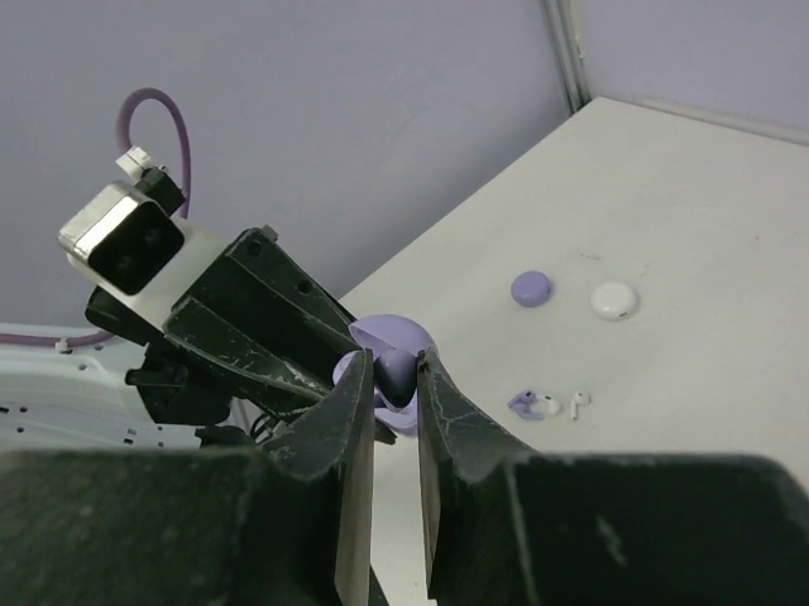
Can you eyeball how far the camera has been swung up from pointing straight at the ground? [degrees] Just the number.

48

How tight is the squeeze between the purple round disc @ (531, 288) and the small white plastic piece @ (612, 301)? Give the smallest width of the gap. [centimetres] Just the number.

5.5

